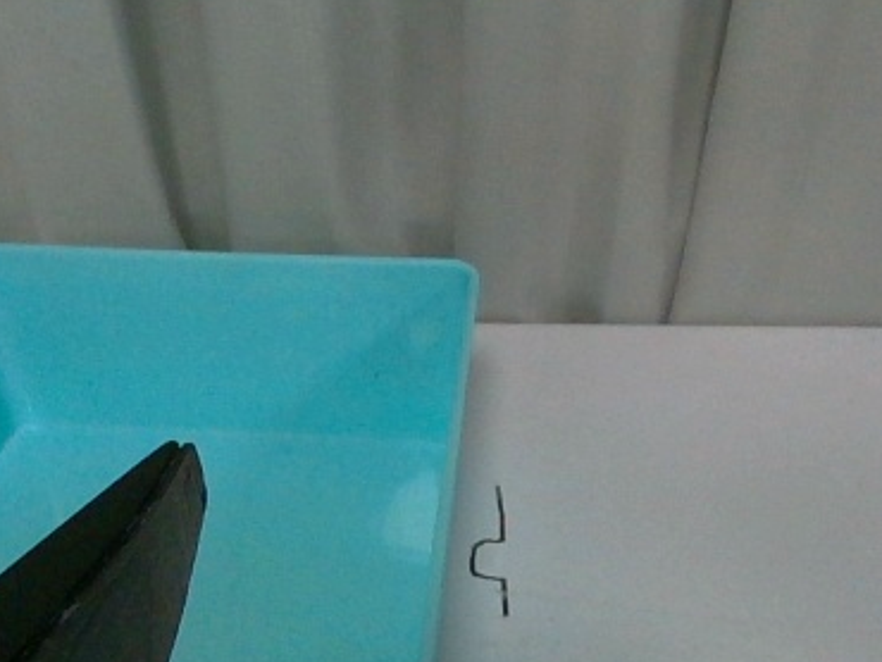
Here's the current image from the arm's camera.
The axial distance from the jaws to the turquoise bin at (79, 475) is 10.2 inches.
Getting the TCP in line with the turquoise bin at (79, 475) takes 7.8 inches left and 9.7 inches down.
